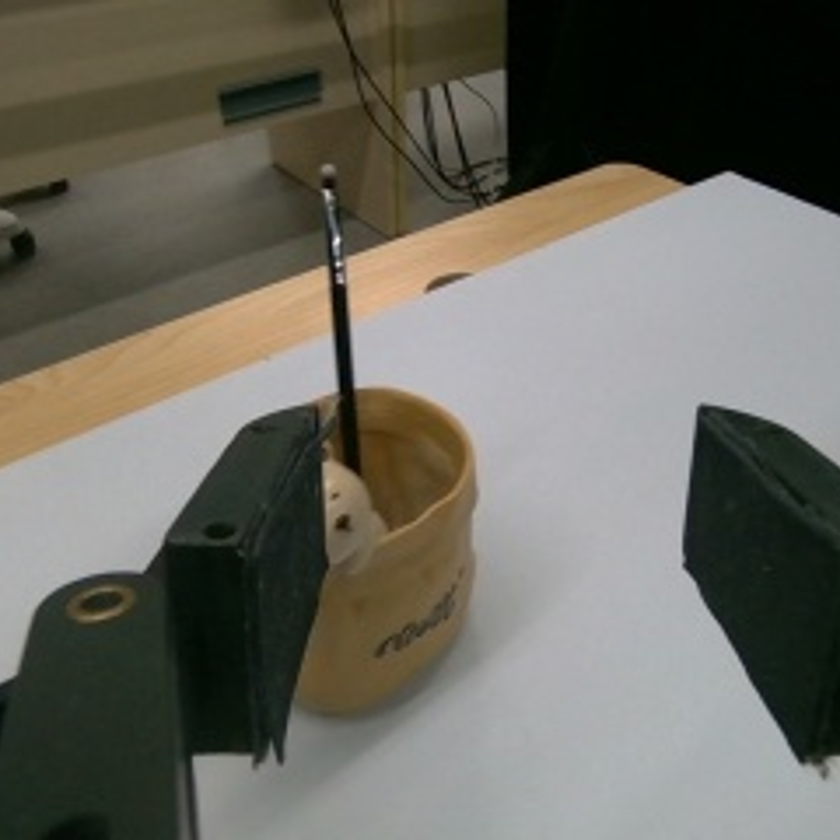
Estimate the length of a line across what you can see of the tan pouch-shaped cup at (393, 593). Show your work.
Actual size: about 9.8 cm
Endpoints: (371, 704), (432, 405)
Apparent size = sqrt((432 - 371)^2 + (704 - 405)^2) = 305 px
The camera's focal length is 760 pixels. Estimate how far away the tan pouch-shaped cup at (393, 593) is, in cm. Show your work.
Depth = focal length * actual size / apparent size = 760 * 9.8 / 305 = 24.4 cm
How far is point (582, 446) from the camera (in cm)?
35.1
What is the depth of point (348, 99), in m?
1.554
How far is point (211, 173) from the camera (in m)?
2.075
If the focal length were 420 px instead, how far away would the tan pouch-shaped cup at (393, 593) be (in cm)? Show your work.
Depth = focal length * actual size / apparent size = 420 * 9.8 / 305 = 13.5 cm
